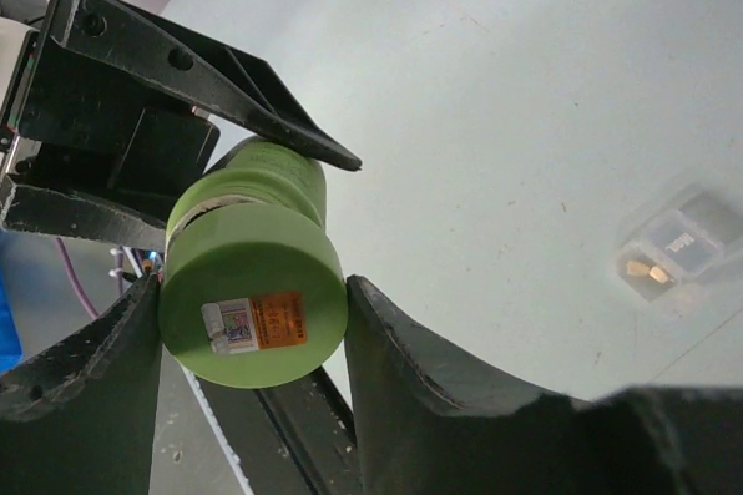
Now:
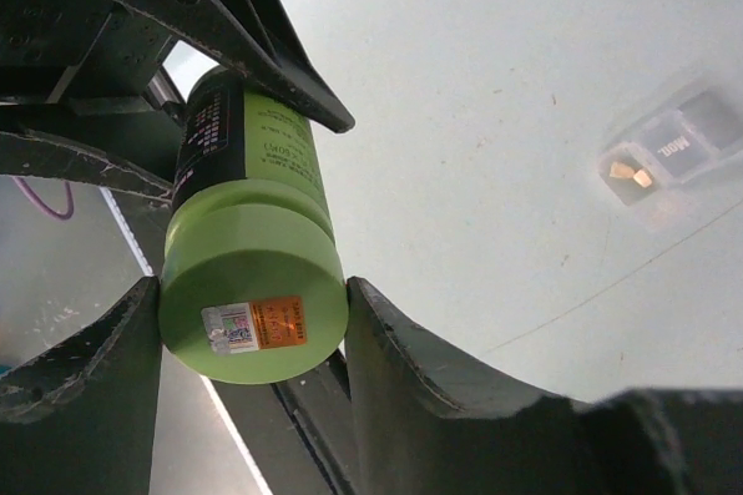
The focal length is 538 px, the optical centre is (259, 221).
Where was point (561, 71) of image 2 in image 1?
[567, 183]
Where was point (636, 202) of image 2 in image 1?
[656, 298]
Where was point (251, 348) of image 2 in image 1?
moved
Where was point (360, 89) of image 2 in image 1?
[387, 207]
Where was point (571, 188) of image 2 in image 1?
[593, 288]
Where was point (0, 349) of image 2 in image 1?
hidden
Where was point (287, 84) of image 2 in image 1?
moved
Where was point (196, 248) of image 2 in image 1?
moved
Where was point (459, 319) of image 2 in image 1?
hidden
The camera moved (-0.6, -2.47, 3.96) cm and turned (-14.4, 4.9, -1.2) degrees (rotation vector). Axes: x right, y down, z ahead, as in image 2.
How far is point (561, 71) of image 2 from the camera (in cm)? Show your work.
Match in image 1: (567, 183)
Lens distortion: small
Corrected for the turn = (567, 183) rotated by (14.4, -4.9, 1.2) degrees = (524, 53)
Shift in x = 524 − 561 = -37 px
Pixels from centre = 524 − 259 = 265 px
Depth = (focal length × move right − pixels from centre × move ahead) ÷ shift = (538 × (-0.6) − 265 × 3.96) ÷ (-37) = (-322.8 − 1049.4) ÷ (-37) = -1372.2 ÷ (-37) = 37.1 cm
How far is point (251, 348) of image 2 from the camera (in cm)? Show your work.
Match in image 1: it moved, so can't triangulate
Estimated depth ≈ 13.3 cm
